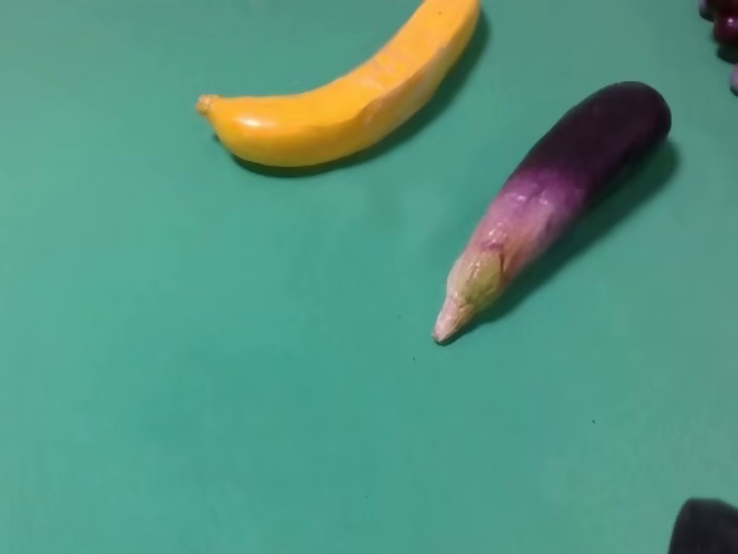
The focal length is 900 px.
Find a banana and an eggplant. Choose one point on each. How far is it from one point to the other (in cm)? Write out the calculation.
Banana: at (326, 124), depth ≈ 45.3 cm
Eggplant: at (608, 133), depth ≈ 42.8 cm
Offset across the image ≈ 13.2 cm
Depth offset = 45.3 - 42.8 = 2.5 cm
Straight-line distance = √(offset across the image² + depth offset²) = √(13.2² + 2.5²) = 13.4 cm
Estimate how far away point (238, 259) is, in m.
0.45
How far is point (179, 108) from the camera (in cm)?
50.2
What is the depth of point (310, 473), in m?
0.38
